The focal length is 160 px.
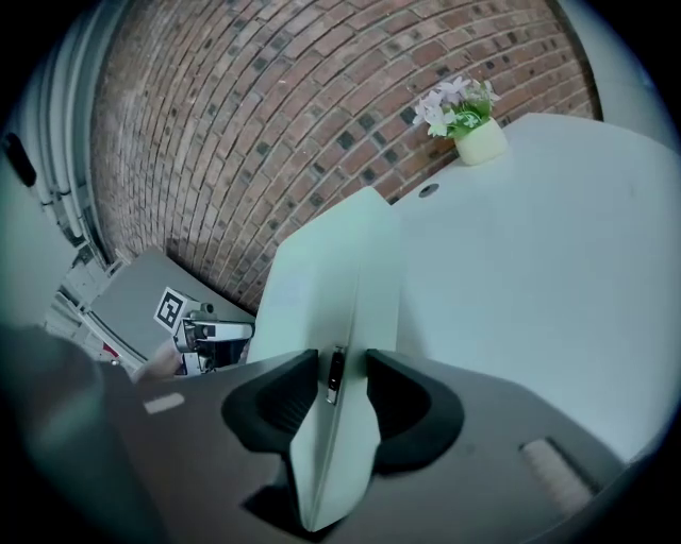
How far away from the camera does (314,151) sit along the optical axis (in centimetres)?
40.4

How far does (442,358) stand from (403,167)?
1.607 feet

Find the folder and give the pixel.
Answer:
(341, 276)

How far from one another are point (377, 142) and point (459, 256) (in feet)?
1.26

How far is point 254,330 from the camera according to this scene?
9.02 inches

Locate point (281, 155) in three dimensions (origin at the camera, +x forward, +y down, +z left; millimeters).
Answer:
(412, -351, 176)

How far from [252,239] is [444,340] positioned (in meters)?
0.71

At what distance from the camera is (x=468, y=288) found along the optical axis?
0.581 ft

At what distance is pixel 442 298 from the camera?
0.20m

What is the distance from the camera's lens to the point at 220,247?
0.66 metres

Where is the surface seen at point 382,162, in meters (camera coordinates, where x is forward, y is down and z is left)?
(0.410, -0.320, -0.126)

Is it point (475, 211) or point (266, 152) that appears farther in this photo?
point (266, 152)

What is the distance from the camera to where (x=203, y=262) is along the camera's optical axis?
74.0cm

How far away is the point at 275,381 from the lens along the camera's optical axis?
2.44 inches

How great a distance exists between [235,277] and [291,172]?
64.1 cm

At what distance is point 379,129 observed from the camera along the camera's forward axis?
0.35 m

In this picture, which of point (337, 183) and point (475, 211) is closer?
point (475, 211)

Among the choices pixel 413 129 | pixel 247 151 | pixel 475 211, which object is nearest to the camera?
pixel 475 211
